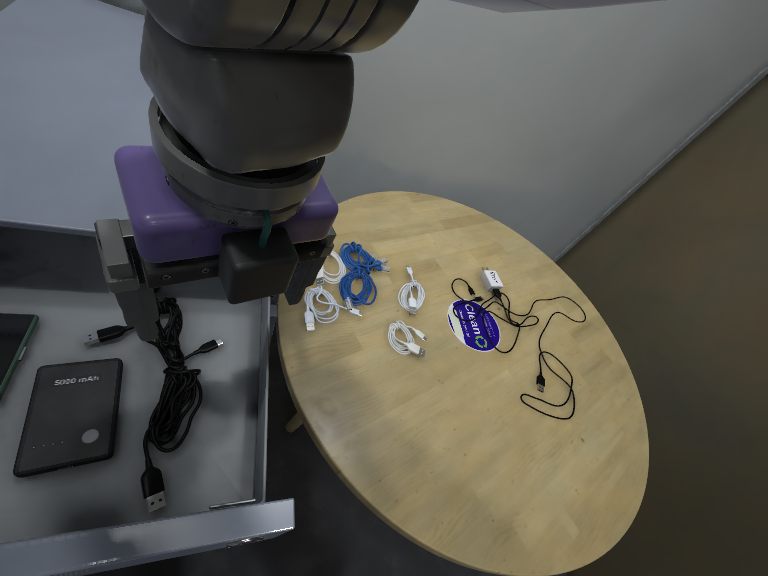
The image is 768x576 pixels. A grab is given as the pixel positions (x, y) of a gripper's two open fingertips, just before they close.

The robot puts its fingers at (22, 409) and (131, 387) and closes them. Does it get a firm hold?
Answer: Yes

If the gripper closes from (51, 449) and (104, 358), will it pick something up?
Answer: No

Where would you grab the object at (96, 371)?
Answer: [[12, 424], [134, 405]]

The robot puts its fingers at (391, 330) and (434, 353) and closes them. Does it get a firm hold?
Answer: No

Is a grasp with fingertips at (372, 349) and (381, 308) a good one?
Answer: No

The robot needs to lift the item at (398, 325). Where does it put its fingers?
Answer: [[400, 357], [411, 323]]

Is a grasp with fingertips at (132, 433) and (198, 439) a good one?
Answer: Yes

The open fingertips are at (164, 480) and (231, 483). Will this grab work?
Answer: No

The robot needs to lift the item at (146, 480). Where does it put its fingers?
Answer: [[132, 433], [201, 435]]

